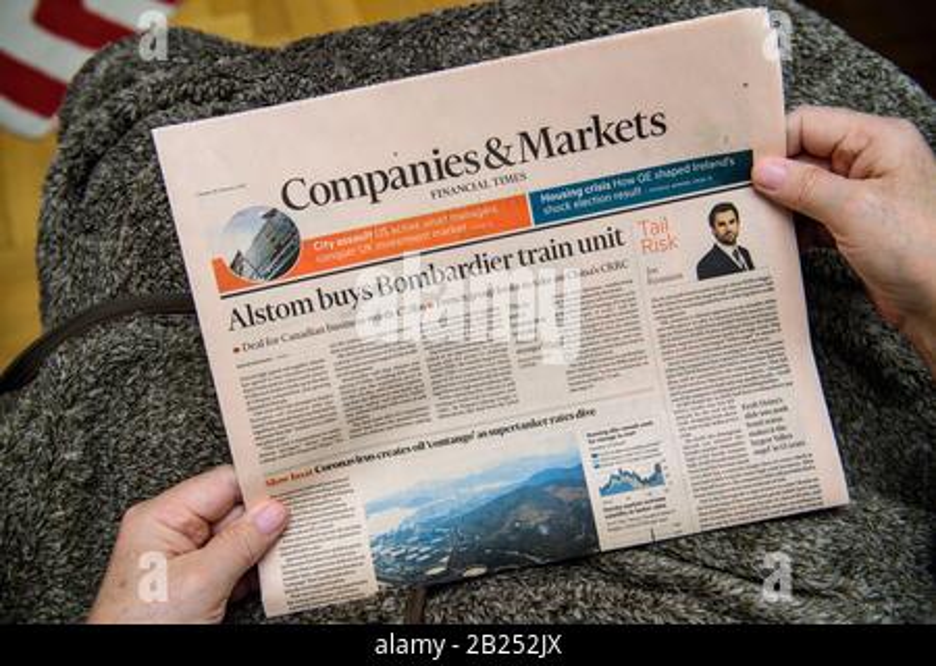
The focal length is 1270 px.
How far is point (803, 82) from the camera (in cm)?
85.6
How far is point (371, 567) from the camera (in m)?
0.83
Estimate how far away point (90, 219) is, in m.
0.86
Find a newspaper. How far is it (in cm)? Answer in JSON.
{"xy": [504, 309], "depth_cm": 81.7}
